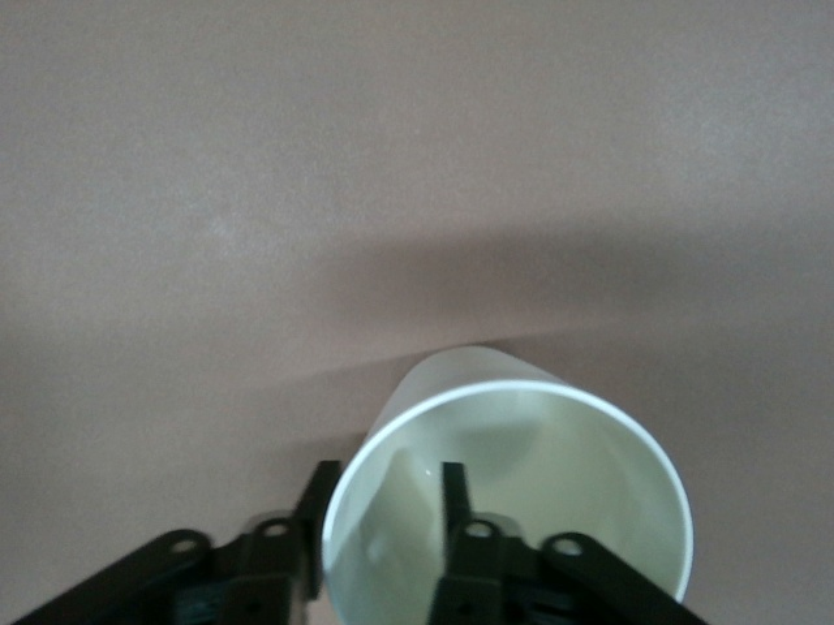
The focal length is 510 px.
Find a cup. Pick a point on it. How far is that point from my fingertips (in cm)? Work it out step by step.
Where the fingertips would meet: pixel (389, 508), depth ≈ 16.4 cm
Cup: pixel (557, 461), depth ≈ 17.1 cm
Forward = object depth − fingertip depth = 17.1 − 16.4 = 0.7 cm
Right of the fingertips ≈ 5.7 cm
Down from the fingertips ≈ -1.3 cm
Straight-line distance = √(forward² + right² + down²) = √(0.7² + 5.7² + (-1.3)²) = 5.9 cm
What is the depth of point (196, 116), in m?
0.168
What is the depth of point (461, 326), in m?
0.180
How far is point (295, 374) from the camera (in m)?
0.181
